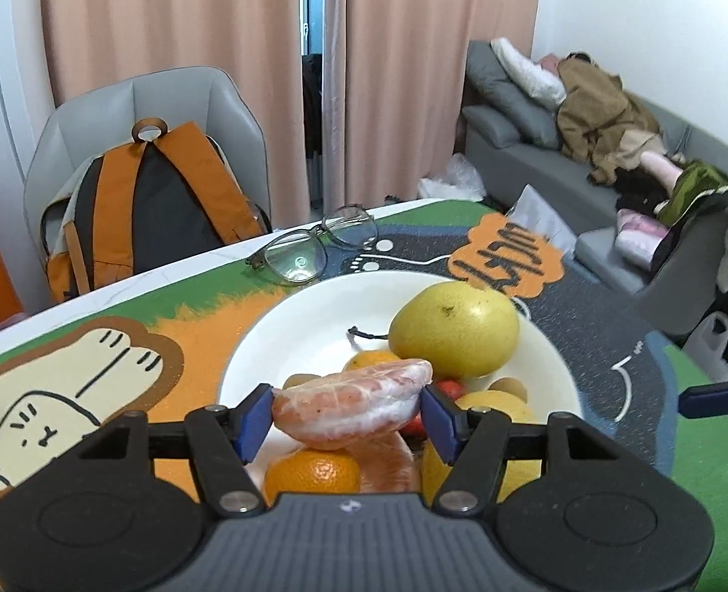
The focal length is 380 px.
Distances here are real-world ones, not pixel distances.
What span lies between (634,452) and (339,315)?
9.31 inches

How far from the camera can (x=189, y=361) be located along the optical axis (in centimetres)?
24.3

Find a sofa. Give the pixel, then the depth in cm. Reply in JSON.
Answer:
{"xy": [529, 173], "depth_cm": 155.2}

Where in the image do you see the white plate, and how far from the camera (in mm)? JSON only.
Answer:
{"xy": [303, 320], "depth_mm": 235}

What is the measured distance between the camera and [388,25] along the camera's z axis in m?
1.238

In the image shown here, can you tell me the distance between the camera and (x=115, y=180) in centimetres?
46.5

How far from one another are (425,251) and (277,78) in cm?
117.8

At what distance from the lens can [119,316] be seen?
10.67 inches

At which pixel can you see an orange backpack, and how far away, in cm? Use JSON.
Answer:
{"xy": [152, 204], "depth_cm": 48.1}

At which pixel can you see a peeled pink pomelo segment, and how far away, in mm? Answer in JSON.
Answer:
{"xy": [353, 408], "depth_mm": 134}

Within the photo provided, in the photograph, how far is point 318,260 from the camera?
1.062 ft

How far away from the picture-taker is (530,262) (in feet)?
1.171

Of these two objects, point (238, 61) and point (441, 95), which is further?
point (441, 95)

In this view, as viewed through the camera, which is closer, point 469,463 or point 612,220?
point 469,463

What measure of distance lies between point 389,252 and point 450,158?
173.8cm

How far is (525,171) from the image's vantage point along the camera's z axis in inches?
61.72

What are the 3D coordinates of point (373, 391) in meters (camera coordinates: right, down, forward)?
(0.004, 0.036, 0.138)

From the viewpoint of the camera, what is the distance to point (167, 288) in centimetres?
30.1

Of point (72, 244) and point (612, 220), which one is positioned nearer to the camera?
point (72, 244)

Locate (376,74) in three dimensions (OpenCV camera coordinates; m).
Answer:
(0.058, -0.920, 1.361)

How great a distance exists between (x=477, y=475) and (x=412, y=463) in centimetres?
10.4
